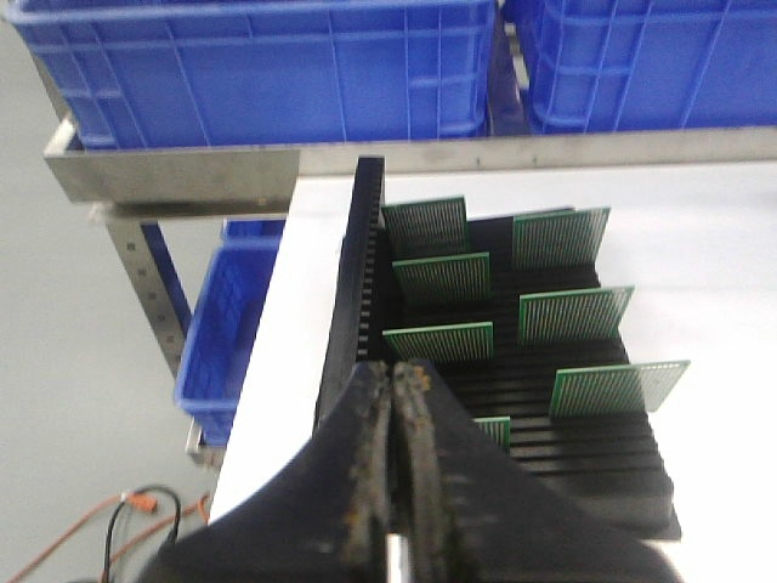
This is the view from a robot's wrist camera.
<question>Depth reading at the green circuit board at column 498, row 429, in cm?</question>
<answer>29.2</answer>
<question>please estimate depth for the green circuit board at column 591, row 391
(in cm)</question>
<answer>31.5</answer>
